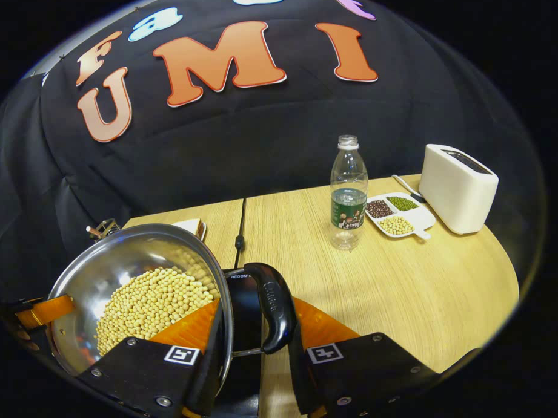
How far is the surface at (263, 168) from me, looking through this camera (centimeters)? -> 61.5
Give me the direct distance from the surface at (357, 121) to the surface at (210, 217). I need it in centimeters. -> 57.8
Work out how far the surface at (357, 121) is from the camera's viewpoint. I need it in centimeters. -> 54.1
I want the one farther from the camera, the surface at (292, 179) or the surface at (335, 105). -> surface at (292, 179)
